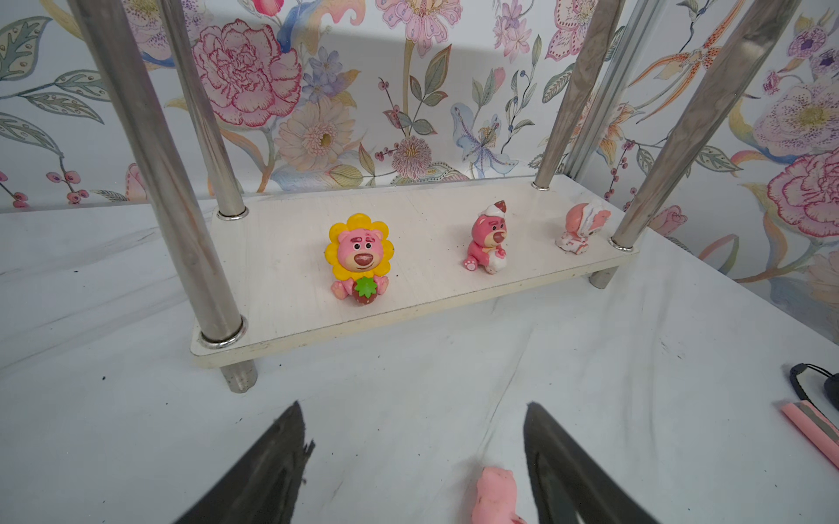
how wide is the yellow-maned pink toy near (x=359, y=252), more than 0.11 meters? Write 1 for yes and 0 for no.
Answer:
0
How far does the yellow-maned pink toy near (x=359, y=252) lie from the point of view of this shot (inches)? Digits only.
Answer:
9.3
